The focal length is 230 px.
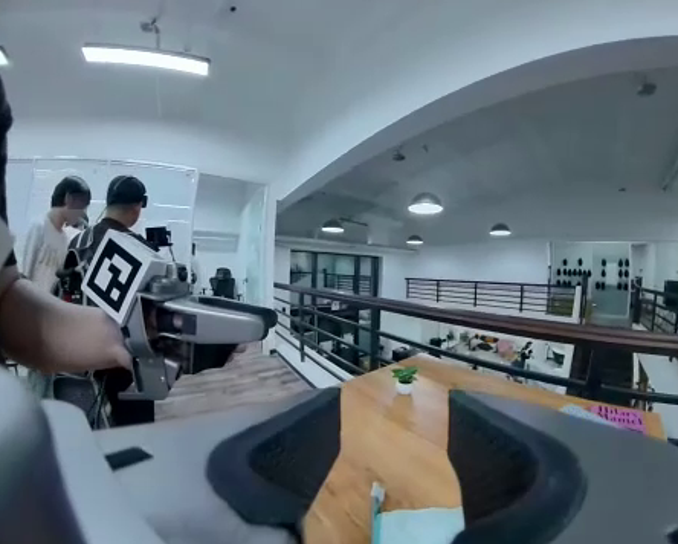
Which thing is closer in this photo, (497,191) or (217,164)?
(217,164)

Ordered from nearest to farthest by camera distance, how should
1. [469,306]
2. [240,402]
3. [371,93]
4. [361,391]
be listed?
[361,391] < [371,93] < [240,402] < [469,306]

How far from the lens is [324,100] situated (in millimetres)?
2285

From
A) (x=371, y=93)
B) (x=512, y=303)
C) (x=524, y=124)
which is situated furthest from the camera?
(x=512, y=303)

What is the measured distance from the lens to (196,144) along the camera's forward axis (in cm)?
260.3

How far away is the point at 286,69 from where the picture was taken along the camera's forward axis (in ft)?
7.513

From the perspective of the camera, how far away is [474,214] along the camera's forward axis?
18.764 ft

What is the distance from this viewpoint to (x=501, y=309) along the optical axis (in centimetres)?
532.0

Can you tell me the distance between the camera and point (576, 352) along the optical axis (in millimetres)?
2295

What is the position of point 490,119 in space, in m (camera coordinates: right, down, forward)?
(2.019, -2.206, 2.444)

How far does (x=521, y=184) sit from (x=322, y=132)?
15.053ft

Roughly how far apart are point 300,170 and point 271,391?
93.78 inches

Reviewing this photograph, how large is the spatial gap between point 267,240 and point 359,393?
2.711 metres

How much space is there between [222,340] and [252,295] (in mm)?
3406

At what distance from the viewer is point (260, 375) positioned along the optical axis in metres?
2.511

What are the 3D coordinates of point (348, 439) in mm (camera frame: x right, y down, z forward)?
(6, 414, 507)

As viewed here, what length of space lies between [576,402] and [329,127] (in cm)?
265.8

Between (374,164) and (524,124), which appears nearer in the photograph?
(524,124)

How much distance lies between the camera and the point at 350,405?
0.661 meters

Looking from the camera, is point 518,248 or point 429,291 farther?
point 429,291

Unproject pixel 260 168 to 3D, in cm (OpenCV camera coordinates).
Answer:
(-109.0, -135.7, 300.1)

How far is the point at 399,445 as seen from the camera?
0.463 m

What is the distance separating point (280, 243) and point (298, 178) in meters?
3.335
